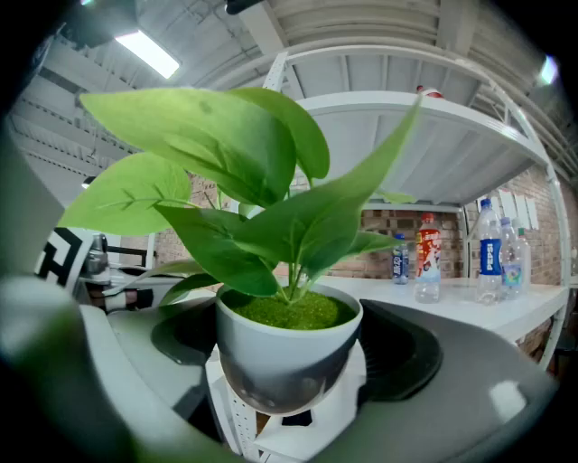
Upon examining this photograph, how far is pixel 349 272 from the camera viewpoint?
689 millimetres

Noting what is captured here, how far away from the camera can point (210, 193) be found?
119.6cm

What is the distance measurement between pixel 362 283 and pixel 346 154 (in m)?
0.548

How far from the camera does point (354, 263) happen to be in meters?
0.688

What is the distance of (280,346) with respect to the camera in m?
0.046

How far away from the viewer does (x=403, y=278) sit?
428 mm

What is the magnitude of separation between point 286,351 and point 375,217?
804 millimetres

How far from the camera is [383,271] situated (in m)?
0.625

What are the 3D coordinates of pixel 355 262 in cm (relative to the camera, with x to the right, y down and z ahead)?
(35.3, 17.0, 68.7)

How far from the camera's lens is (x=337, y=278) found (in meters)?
0.671

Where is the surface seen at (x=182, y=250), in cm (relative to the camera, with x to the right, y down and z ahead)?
(-114.2, 21.0, 122.8)

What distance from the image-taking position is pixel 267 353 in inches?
1.85

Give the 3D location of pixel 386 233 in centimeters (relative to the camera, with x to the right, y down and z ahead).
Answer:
(52.3, 1.4, 64.8)

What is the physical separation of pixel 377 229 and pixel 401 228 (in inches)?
5.51

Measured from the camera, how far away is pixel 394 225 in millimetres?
639
